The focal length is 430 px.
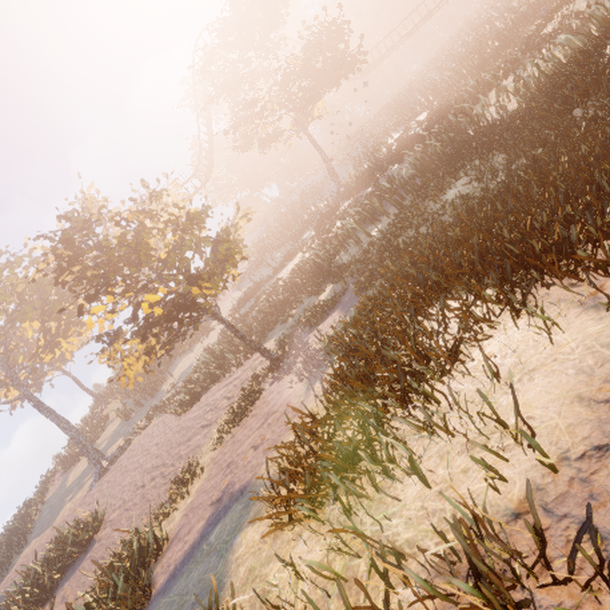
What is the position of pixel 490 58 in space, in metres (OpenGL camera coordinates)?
(10.97, 14.85, -25.94)

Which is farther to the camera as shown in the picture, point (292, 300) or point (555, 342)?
point (292, 300)

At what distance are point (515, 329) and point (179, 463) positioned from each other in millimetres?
11698

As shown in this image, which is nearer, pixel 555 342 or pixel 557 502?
pixel 557 502

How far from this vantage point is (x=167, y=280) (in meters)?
9.69

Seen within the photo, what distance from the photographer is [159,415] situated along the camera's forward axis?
23.5 m

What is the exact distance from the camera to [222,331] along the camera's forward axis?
28.0 metres

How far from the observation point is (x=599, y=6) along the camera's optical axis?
1200 centimetres

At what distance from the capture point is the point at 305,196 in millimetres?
39913

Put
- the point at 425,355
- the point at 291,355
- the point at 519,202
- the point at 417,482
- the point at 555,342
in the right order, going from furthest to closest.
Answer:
the point at 291,355 → the point at 519,202 → the point at 425,355 → the point at 555,342 → the point at 417,482

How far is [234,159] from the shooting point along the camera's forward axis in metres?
60.7

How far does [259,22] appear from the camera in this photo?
27992 mm

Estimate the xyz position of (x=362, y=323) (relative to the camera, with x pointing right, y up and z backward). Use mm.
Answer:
(846, -269, -6674)

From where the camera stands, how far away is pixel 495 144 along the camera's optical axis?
12.4m

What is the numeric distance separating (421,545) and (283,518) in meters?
2.24

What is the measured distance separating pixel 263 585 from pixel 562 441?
9.31 ft

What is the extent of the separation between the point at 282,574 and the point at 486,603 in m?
2.31

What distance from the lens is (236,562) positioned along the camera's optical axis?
192 inches

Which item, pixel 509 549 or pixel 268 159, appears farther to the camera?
pixel 268 159

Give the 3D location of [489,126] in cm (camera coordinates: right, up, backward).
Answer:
(598, 592, -1436)

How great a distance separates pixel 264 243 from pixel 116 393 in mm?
18570

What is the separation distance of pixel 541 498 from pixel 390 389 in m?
1.87

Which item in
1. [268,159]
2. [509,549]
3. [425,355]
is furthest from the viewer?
[268,159]
